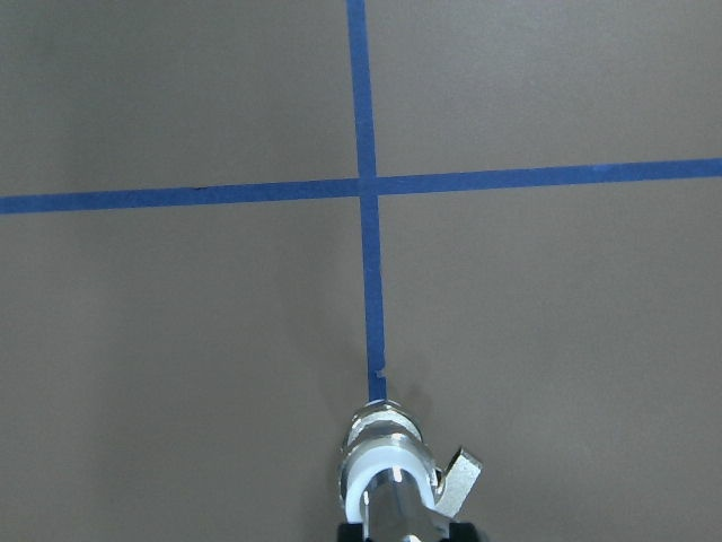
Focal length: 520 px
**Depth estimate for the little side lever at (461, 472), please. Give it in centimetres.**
The little side lever at (461, 472) sits about 22.6cm away.

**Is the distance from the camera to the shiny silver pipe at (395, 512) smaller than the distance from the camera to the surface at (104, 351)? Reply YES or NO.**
YES

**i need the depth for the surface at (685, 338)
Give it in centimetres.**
I'd say 28.1cm.

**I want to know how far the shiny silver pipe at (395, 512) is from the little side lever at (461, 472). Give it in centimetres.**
Somewhere around 7.6cm.

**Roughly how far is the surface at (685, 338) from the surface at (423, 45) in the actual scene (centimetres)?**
Straight line: 21.3cm.

